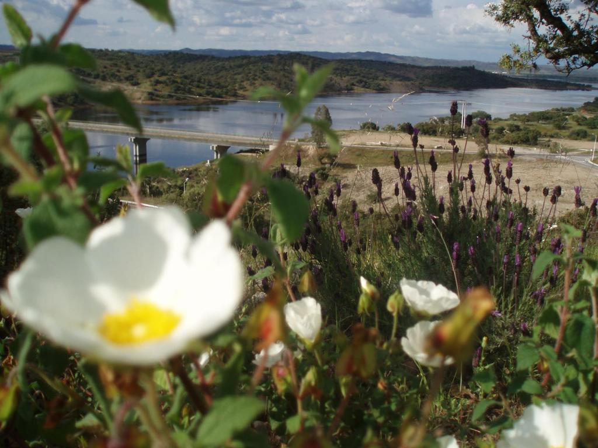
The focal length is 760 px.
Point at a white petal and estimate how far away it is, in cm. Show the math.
Pixel: (212, 282)
Opposite edges: (202, 336), (221, 221)
Apparent size = √((221 − 202)² + (336 − 221)²) = 117 px
True size ≈ 2.0 cm
Distance = focal length × true size ÷ apparent size = 760 × 2.0 ÷ 117 = 13.0 cm
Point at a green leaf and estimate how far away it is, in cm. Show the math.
Pixel: (55, 222)
Opposite edges: (23, 224), (89, 220)
Apparent size = √((89 − 23)² + (224 − 220)²) = 66 px
True size ≈ 1.2 cm
Distance = focal length × true size ÷ apparent size = 760 × 1.2 ÷ 66 = 13.8 cm
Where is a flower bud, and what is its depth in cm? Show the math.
Pixel: (462, 325)
Opposite edges: (440, 353), (489, 291)
Apparent size = √((489 − 440)² + (353 − 291)²) = 79 px
True size ≈ 1.4 cm
Distance = focal length × true size ÷ apparent size = 760 × 1.4 ÷ 79 = 13.5 cm
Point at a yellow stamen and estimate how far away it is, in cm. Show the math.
Pixel: (138, 324)
Opposite edges: (98, 329), (180, 318)
Apparent size = √((180 − 98)² + (329 − 318)²) = 83 px
True size ≈ 1.5 cm
Distance = focal length × true size ÷ apparent size = 760 × 1.5 ÷ 83 = 13.7 cm
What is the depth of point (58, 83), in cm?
12.8
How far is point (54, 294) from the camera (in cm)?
12.9
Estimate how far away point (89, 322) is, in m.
0.13
